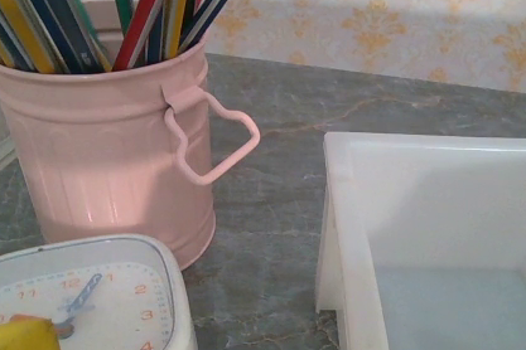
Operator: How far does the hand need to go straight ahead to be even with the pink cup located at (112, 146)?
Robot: Roughly 0.11 meters ahead of the tips.
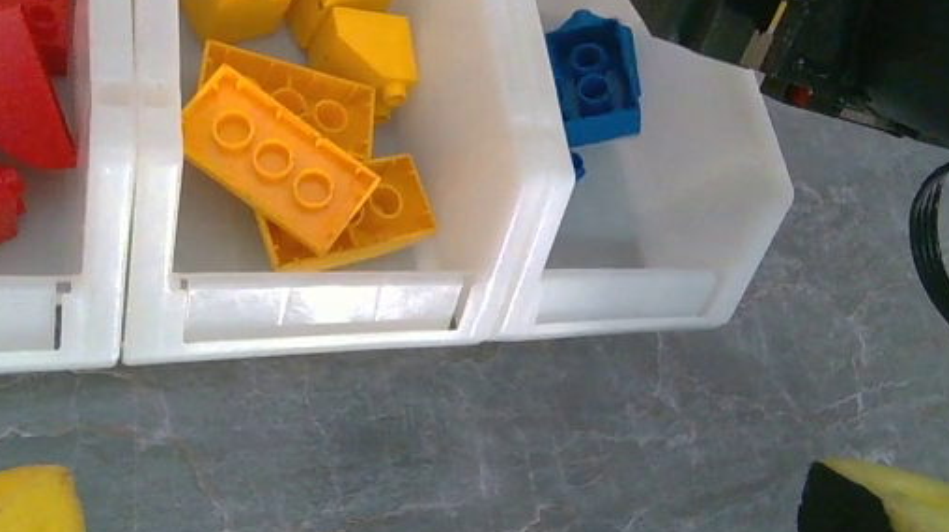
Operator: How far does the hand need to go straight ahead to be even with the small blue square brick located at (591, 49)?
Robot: Roughly 0.25 meters ahead of the tips.
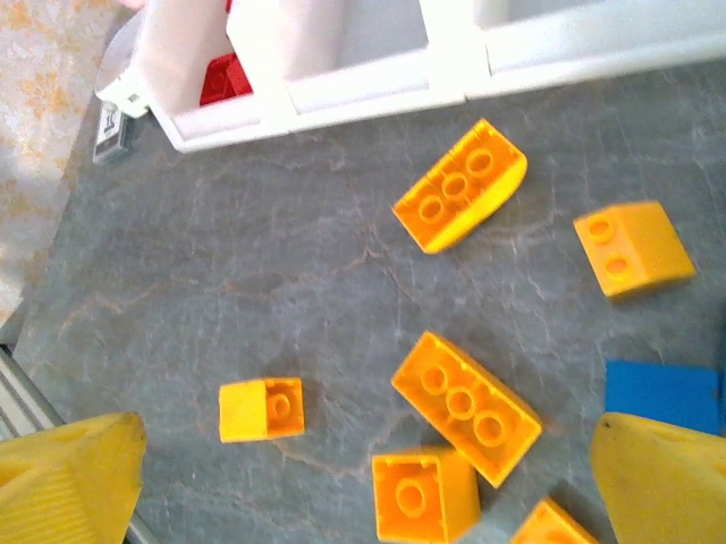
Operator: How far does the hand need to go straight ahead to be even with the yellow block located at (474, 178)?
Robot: Roughly 0.15 meters ahead of the tips.
